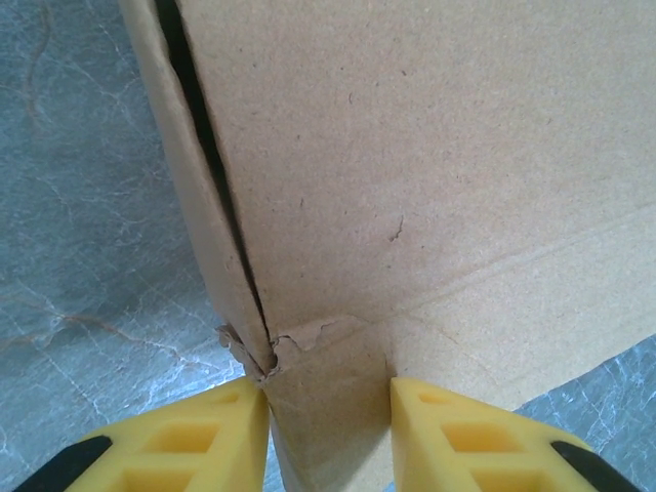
Along the gripper's forward direction, how far do the fingertips have left to the box at column 429, row 154? Report lengths in m. A rough figure will do.
Answer:
approximately 0.02 m
How far across, left or right, is the box at column 429, row 154 from the jaws? Report lengths in m. A rough figure will do.
Answer:
right: 0.02 m
Say the move that gets the fingers lined up with the dark slit at column 211, row 150. Report lengths in m. A rough figure will do.
Answer:
left: 0.02 m, up: 0.06 m
Where's the small tear at column 242, row 351 relative to the claw, left or right?
Answer:
left
